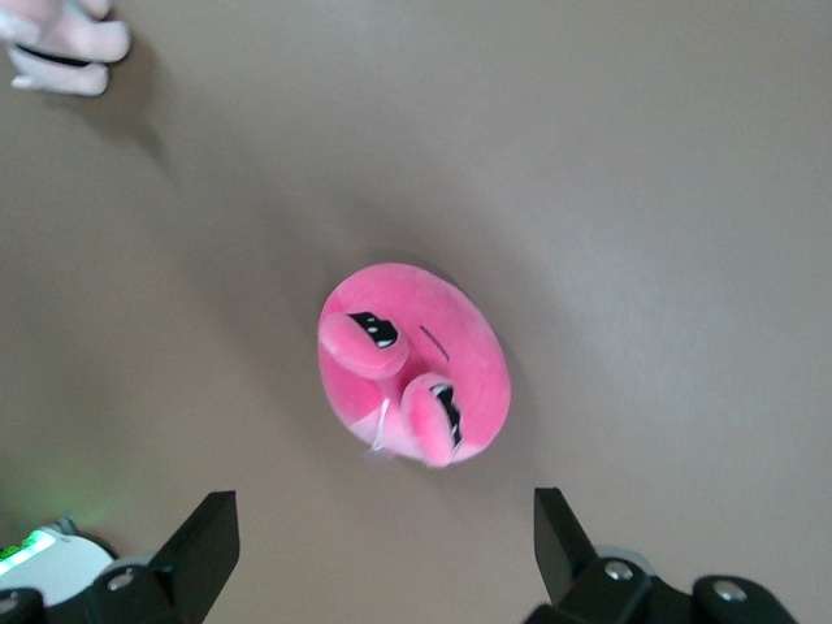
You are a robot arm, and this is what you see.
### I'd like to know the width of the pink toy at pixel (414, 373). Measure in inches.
5.9 inches, roughly.

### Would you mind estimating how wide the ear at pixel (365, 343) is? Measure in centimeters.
Probably around 6.1 centimeters.

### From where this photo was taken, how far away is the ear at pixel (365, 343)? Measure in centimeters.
Approximately 33.0 centimeters.

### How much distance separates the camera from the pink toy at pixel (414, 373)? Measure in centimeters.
Estimated at 36.9 centimeters.

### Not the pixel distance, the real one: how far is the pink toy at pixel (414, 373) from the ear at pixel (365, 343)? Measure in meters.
About 0.055 meters.

